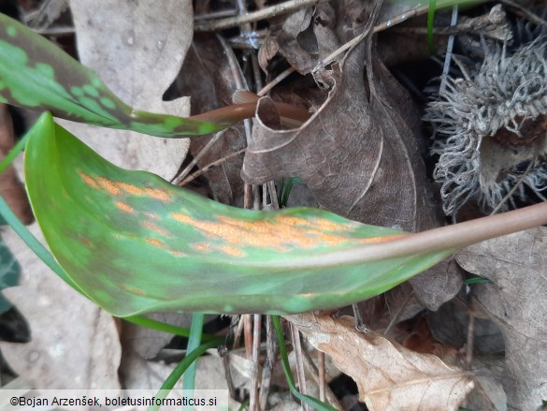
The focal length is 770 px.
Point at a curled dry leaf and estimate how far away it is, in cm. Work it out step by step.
Position in the image: (358, 159)
Edges: (266, 97), (461, 283)
Span in pixels = √((461 − 266)² + (283 − 97)²) = 269 px
Physical span ≈ 6.1 cm
Distance from the camera = focal length × physical span ÷ span in pixels = 770 × 6.1 ÷ 269 = 17.5 cm
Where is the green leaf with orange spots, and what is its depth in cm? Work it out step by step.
Position in the image: (194, 241)
Edges: (33, 203), (433, 263)
Span in pixels = √((433 − 33)² + (263 − 203)²) = 404 px
Physical span ≈ 8.1 cm
Distance from the camera = focal length × physical span ÷ span in pixels = 770 × 8.1 ÷ 404 = 15.4 cm
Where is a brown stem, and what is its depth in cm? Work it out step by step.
Position in the image: (249, 112)
Edges: (189, 118), (307, 110)
Span in pixels = √((307 − 189)² + (118 − 110)²) = 118 px
Physical span ≈ 2.5 cm
Distance from the camera = focal length × physical span ÷ span in pixels = 770 × 2.5 ÷ 118 = 16.3 cm
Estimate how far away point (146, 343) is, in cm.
22.0
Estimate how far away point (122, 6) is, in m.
0.198
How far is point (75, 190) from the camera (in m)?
0.153
